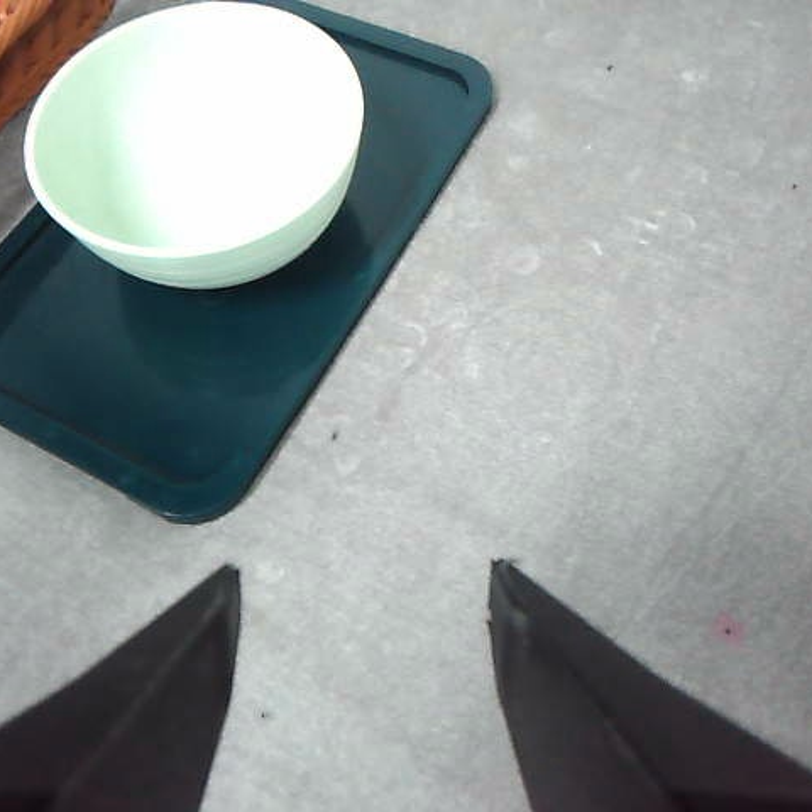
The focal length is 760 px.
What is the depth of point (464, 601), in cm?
27.7
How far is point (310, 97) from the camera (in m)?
0.330
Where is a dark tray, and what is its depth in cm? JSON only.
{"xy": [168, 389], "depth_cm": 31.5}
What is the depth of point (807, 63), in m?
0.378
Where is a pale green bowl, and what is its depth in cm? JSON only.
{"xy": [190, 144], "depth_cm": 35.4}
